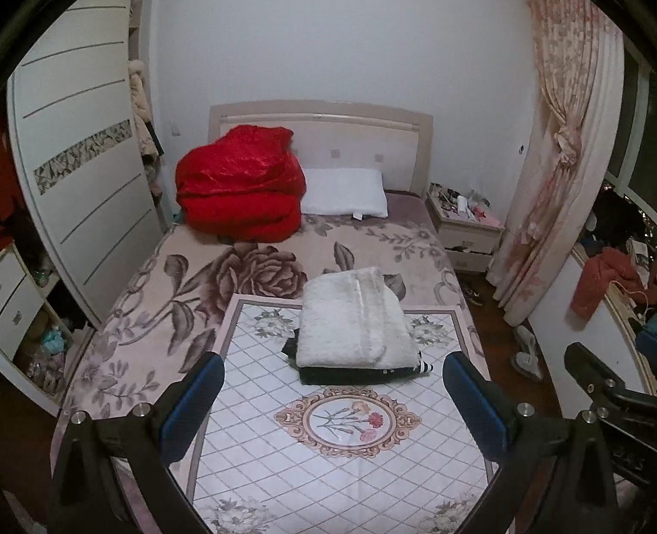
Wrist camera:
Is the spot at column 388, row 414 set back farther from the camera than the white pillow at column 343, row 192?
No.
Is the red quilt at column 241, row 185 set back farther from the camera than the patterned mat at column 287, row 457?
Yes.
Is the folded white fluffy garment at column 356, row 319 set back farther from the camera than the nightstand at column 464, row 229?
No.
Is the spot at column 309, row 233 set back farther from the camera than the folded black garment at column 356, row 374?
Yes.
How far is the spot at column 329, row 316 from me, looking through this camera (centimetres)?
That's 67.3 cm.
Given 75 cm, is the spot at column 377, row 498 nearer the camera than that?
Yes.
